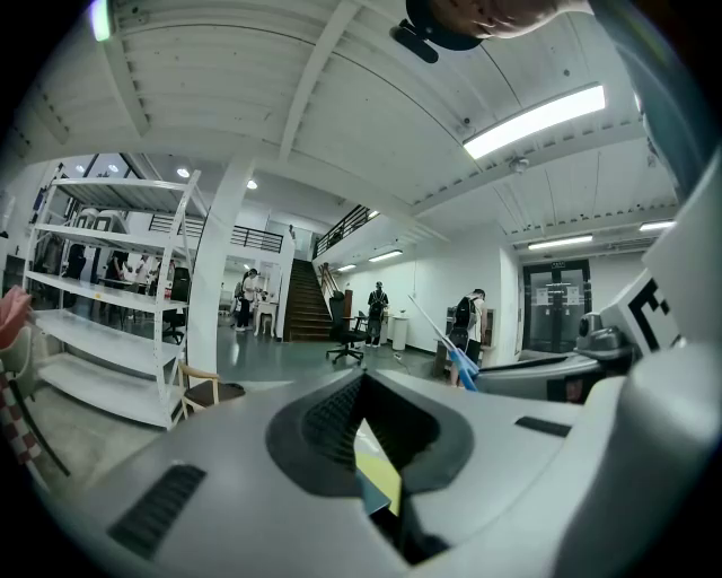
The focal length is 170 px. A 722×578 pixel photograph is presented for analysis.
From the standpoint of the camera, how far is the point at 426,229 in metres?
2.76

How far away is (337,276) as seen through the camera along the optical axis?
5432mm

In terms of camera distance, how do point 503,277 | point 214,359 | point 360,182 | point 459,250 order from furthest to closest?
point 459,250
point 503,277
point 360,182
point 214,359

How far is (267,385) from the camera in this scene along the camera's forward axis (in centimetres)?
146.7

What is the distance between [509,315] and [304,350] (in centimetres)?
380.2

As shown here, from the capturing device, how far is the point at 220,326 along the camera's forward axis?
327.7 centimetres

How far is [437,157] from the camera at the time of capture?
4.969 ft

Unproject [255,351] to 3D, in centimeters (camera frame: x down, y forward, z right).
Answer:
(99.3, 228.9, -163.4)

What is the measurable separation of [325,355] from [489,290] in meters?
2.99

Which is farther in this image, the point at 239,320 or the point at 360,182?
the point at 239,320

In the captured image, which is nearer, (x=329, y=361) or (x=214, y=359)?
(x=214, y=359)

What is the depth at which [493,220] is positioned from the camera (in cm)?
243.5

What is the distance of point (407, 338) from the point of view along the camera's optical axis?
3.83 meters

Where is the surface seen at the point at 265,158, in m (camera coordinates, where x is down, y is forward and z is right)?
(-1.418, 1.449, -1.047)

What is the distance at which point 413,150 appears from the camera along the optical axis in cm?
148.8

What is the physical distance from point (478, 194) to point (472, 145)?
130.9 centimetres

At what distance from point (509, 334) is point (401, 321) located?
2223 mm

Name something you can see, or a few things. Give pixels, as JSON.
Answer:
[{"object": "scissors", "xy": [458, 362]}]
